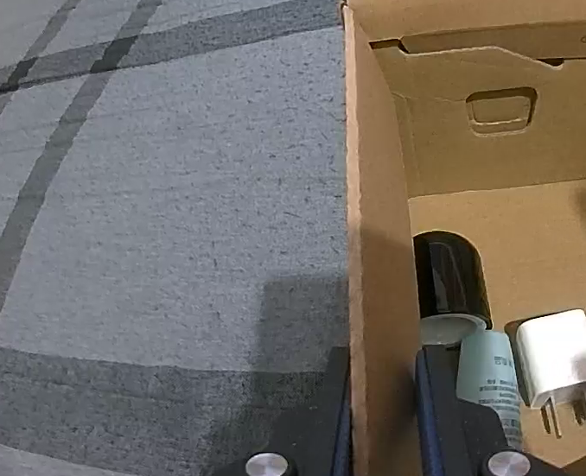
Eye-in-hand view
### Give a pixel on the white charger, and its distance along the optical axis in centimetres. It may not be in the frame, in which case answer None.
554,351, 17.2 cm

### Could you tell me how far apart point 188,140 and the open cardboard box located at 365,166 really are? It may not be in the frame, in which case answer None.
Approximately 21.1 cm

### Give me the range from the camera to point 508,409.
Approximately 16.8 cm

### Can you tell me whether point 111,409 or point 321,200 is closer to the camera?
Point 111,409

